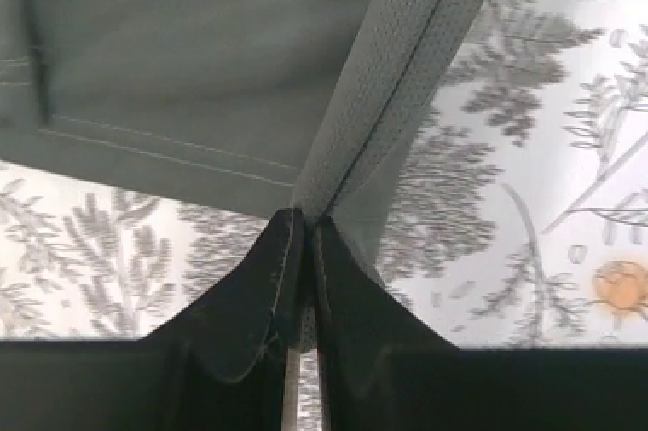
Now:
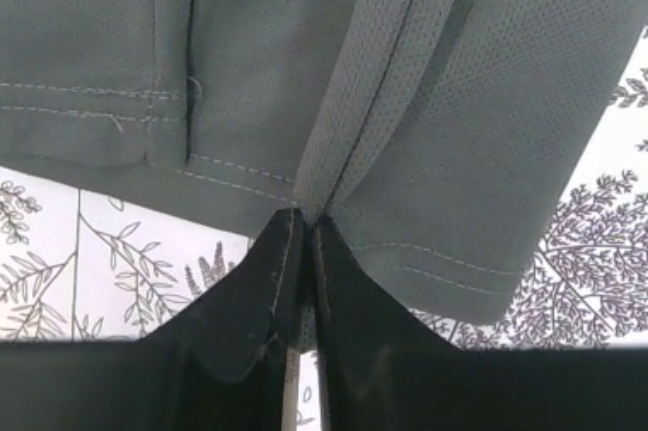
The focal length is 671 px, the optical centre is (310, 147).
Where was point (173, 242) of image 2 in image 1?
[51, 195]
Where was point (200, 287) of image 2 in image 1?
[81, 236]
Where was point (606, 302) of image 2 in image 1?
[432, 229]
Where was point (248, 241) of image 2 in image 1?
[113, 190]
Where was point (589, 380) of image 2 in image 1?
on the gripper
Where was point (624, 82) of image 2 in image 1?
hidden
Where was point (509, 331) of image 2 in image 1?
hidden
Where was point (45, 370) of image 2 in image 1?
on the gripper
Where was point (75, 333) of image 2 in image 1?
out of view
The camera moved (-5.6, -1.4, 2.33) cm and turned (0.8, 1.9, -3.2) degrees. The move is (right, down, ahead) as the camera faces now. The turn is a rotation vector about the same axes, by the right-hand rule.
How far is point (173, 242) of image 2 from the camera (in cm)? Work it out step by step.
Same point in image 1: (51, 195)
Lens distortion: small
Without the rotation = (51, 195) rotated by (-0.8, -1.9, 3.2) degrees = (22, 190)
Shift in x = 22 - 173 = -151 px
Pixels from centre = 22 - 310 = -288 px
Depth = (focal length * move right - pixels from centre * move ahead) / shift = (671 * (-5.6) - (-288) * 2.33) / (-151) = (-3757.6 - (-671.04)) / (-151) = -3086.56 / (-151) = 20.4 cm
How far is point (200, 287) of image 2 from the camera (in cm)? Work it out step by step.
Same point in image 1: (81, 236)
Lens distortion: small
Without the rotation = (81, 236) rotated by (-0.8, -1.9, 3.2) degrees = (50, 233)
Shift in x = 50 - 200 = -150 px
Pixels from centre = 50 - 310 = -260 px
Depth = (focal length * move right - pixels from centre * move ahead) / shift = (671 * (-5.6) - (-260) * 2.33) / (-150) = (-3757.6 - (-605.8)) / (-150) = -3151.8 / (-150) = 21.0 cm
